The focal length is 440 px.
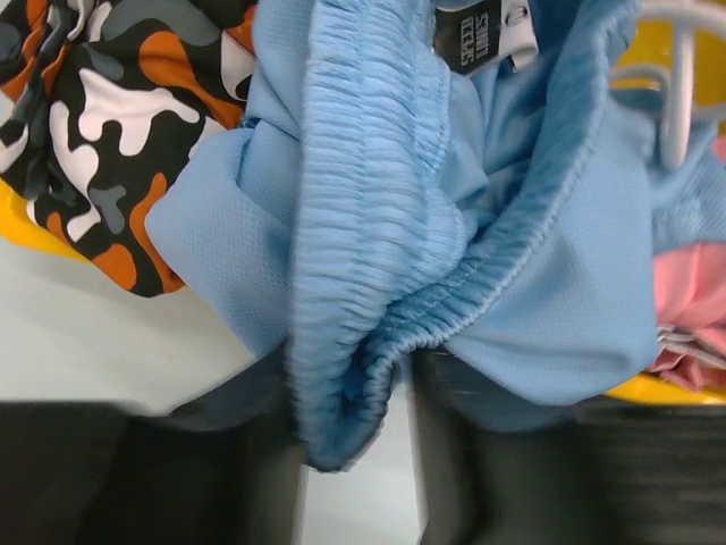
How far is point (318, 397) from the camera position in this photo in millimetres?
106

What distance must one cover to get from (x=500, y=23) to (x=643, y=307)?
0.361 ft

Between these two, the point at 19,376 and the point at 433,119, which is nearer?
the point at 433,119

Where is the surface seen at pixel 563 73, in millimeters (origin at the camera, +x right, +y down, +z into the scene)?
(59, -61, 132)

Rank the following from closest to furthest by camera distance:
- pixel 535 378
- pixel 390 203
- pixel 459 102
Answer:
pixel 390 203, pixel 459 102, pixel 535 378

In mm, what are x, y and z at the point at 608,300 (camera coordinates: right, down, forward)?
(83, 8, 152)

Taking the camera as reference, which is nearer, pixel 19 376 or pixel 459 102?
pixel 459 102

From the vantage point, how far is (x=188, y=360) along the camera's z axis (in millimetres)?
264

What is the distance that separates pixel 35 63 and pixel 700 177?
274mm

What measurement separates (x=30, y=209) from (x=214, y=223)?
0.12 meters

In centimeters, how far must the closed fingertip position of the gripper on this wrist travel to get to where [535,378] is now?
7.1

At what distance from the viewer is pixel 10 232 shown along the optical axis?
0.20 meters

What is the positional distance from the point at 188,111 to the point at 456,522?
18.4 centimetres

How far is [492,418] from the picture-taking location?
0.07 m

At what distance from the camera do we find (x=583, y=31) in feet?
0.43

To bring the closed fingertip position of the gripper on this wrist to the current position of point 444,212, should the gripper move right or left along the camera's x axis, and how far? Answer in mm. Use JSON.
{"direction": "right", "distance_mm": 22}

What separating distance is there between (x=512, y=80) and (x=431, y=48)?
0.03 meters

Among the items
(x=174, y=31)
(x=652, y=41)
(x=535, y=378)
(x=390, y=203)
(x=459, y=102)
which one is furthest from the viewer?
(x=652, y=41)

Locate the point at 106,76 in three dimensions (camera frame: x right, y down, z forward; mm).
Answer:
(-110, -84, 185)

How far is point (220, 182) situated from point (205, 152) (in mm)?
18

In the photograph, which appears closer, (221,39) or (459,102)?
(459,102)

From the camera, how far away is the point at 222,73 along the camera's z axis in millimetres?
203

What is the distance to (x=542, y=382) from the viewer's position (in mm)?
168

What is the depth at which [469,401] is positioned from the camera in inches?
3.14

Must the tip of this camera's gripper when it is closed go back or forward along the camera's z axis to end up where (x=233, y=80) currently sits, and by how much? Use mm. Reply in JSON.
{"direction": "forward", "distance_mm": 57}

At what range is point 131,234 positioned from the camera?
0.18m

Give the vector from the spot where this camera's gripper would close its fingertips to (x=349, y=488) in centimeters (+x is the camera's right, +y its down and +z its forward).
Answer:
(-0.8, 10.9, 11.3)
